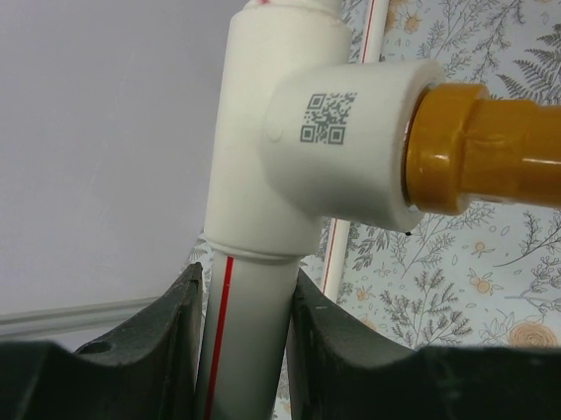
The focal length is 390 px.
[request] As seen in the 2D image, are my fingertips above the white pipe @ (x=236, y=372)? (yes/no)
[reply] Yes
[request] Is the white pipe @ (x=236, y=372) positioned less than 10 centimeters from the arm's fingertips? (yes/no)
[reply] Yes
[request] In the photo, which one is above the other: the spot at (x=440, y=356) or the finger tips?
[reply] The finger tips
